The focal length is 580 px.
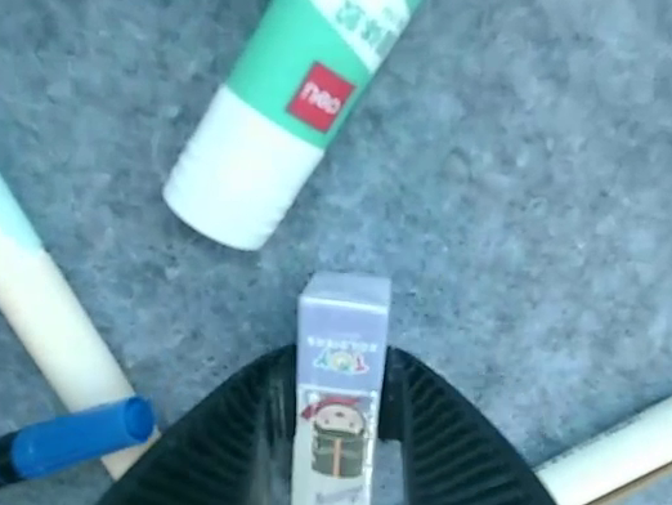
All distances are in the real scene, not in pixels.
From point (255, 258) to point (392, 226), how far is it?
0.091ft

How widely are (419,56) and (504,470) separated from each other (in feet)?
0.231

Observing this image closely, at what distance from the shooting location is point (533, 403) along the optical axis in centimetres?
12.2

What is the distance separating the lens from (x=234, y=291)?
0.388ft

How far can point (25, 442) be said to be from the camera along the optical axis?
112mm

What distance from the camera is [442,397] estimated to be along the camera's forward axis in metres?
0.103

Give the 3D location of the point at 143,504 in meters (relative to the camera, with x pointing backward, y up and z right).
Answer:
(-0.083, -0.035, -0.027)

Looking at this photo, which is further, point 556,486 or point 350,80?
point 556,486

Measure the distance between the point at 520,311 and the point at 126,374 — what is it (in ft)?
0.273

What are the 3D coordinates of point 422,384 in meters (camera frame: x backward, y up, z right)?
(-0.107, -0.025, 0.016)

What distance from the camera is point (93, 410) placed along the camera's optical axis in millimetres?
111

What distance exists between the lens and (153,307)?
120mm

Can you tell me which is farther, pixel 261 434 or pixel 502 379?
pixel 502 379

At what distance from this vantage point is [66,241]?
11.7 cm

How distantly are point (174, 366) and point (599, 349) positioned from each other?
89mm

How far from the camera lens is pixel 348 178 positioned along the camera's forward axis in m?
0.110

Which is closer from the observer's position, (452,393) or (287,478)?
(452,393)

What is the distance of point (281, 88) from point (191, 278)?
0.154ft

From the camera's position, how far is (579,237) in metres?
0.110

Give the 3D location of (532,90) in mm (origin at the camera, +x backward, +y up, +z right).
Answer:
(-103, 29, 35)

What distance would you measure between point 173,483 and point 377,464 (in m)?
0.055
